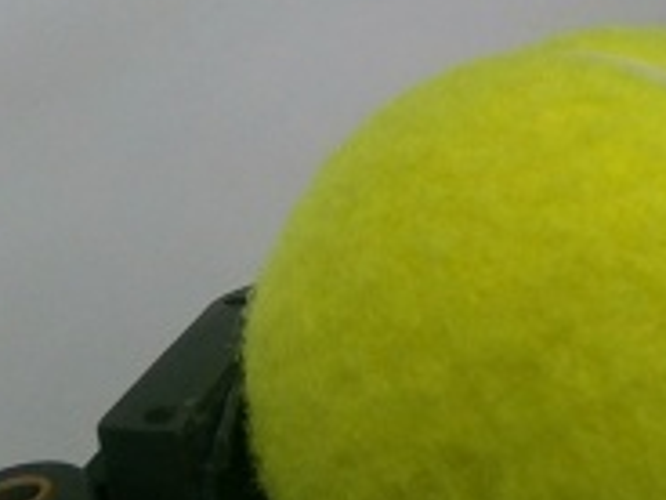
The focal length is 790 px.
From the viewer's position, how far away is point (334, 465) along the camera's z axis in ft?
0.20

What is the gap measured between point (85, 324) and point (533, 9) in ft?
0.54

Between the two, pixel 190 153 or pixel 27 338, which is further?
pixel 190 153

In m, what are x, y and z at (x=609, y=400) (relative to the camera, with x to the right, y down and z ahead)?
(0.019, 0.010, 0.051)

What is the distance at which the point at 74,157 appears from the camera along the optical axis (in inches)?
8.44

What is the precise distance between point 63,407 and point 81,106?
8.0 centimetres

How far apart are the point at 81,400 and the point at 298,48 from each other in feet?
0.37

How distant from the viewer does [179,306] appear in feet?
0.65

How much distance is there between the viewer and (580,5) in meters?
0.25

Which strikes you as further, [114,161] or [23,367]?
[114,161]

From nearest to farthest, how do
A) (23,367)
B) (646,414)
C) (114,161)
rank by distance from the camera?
(646,414) → (23,367) → (114,161)

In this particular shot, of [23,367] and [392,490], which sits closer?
[392,490]

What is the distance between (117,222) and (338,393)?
0.16m

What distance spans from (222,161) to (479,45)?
87 millimetres

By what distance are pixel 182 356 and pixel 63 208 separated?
132 mm

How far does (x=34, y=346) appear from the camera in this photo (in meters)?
0.19

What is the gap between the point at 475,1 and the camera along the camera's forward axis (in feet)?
0.82

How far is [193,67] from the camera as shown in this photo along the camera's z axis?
0.752ft

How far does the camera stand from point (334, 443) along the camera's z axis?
0.06m

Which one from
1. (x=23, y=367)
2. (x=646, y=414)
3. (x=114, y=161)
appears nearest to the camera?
(x=646, y=414)

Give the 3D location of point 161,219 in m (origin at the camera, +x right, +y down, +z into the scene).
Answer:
(-0.041, -0.007, 0.208)

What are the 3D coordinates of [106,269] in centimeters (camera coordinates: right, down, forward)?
(-5.3, 0.5, 20.1)

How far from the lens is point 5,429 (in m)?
0.18
